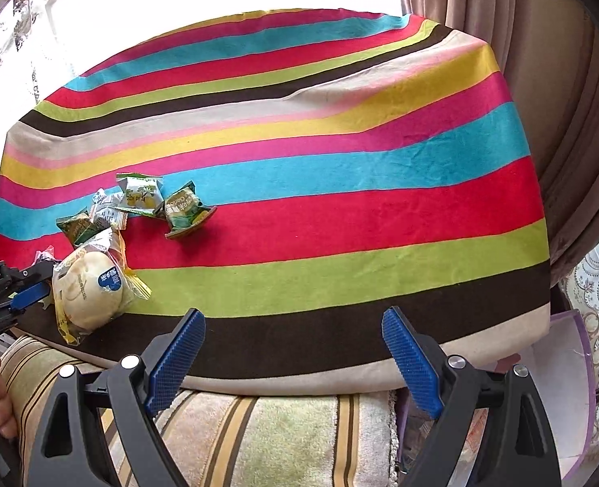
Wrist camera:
Question: Which of the striped cushion at x=253, y=441 and the yellow-edged bag at x=89, y=289 is at the front, depth-wise?
Answer: The striped cushion.

Question: I'm checking: the point at x=331, y=238 further than 0.088 m from the camera?
Answer: Yep.

Question: If you measured from the camera, would the point at x=364, y=331 or the point at x=379, y=66 be closer?
Answer: The point at x=364, y=331.

Question: I want to know how far the point at x=228, y=411 is from the camera. Give it in metres.
Answer: 0.126 m.

